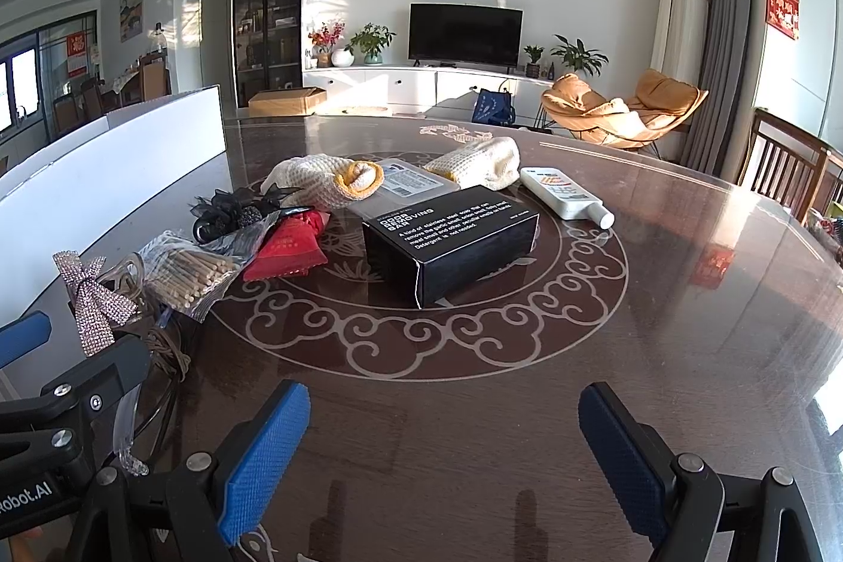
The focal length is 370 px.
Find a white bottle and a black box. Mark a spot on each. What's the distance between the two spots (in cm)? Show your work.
White bottle: pixel (549, 184), depth ~ 33.0 cm
Black box: pixel (436, 246), depth ~ 19.5 cm
Difference in the image plane ~ 12.8 cm
Depth difference = 33.0 - 19.5 = 13.5 cm
Distance = sqrt(difference in the image plane**2 + depth difference**2) = sqrt(12.8**2 + 13.5**2) = 18.6 cm
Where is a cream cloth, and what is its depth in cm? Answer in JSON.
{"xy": [330, 181], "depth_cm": 21.9}
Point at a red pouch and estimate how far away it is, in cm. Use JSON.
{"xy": [290, 252], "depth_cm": 17.8}
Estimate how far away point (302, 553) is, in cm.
9.7
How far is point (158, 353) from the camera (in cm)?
14.0
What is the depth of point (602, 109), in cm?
144.7
